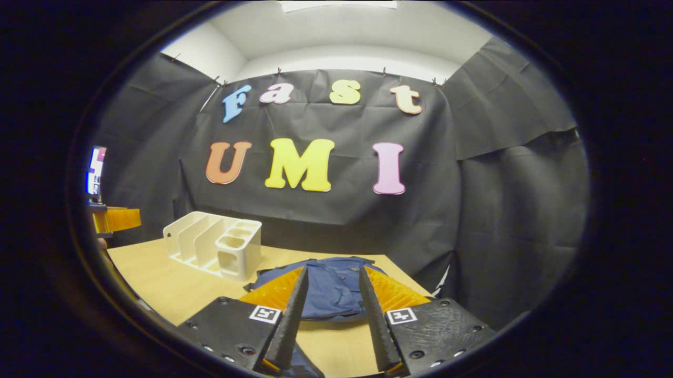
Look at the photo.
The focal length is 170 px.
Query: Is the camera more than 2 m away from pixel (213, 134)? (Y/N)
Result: N.
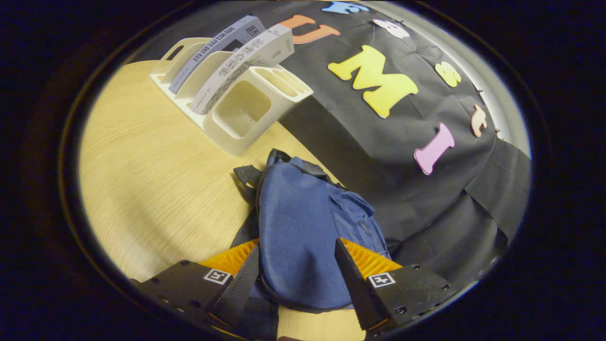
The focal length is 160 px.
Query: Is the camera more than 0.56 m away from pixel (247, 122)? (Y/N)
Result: N.
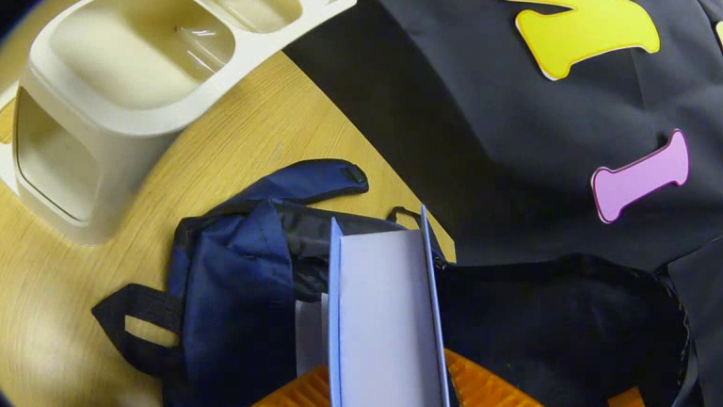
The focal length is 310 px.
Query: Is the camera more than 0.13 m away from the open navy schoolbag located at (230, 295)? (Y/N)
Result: Y.
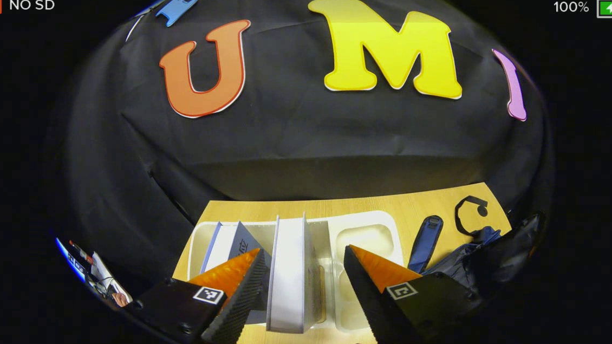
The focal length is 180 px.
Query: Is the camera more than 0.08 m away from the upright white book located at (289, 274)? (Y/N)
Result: Y.
